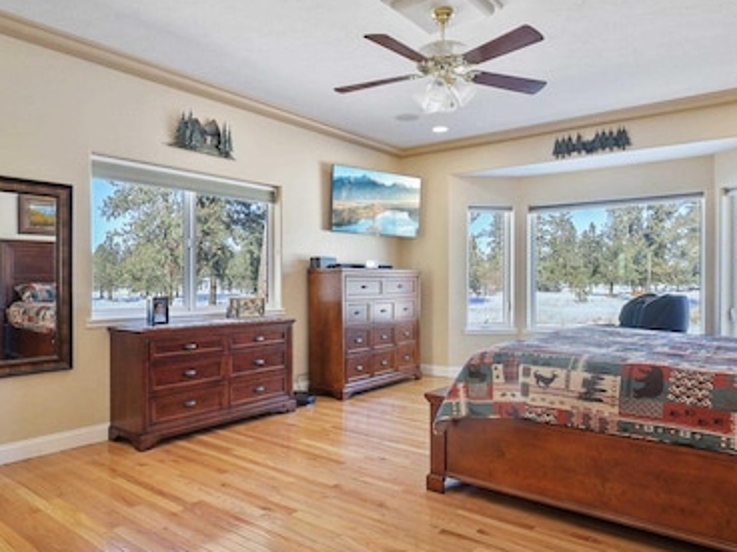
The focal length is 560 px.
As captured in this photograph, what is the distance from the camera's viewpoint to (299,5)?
312 cm

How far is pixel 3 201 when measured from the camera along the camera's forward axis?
3.39 metres

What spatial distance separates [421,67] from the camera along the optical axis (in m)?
2.92

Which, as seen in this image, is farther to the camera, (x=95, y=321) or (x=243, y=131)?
(x=243, y=131)

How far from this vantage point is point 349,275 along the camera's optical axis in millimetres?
5266

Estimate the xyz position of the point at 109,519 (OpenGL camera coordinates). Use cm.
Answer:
(-124, -116, -262)

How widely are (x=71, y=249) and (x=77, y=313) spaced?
435 millimetres

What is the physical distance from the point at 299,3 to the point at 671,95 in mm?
3296

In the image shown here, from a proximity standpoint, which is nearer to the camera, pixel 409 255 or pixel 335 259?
pixel 335 259

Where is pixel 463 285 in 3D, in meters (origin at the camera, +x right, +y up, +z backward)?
(1.10, -0.11, -6.47)

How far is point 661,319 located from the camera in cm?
488

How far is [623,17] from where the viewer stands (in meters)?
3.26

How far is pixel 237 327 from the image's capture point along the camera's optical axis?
4.26m

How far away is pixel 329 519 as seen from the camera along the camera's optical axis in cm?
263

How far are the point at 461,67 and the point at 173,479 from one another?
2761mm

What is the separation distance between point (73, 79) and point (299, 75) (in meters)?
1.54

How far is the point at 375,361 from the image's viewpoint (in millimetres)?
5554

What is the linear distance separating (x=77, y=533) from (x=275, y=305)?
289 centimetres

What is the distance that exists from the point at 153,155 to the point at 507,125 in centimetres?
337

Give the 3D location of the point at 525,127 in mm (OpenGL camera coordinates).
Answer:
(1583, 1500, -5655)

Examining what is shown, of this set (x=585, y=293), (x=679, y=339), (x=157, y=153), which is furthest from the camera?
(x=585, y=293)

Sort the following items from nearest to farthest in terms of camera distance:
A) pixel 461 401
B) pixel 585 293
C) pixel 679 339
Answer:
pixel 461 401 < pixel 679 339 < pixel 585 293

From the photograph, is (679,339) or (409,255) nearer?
(679,339)
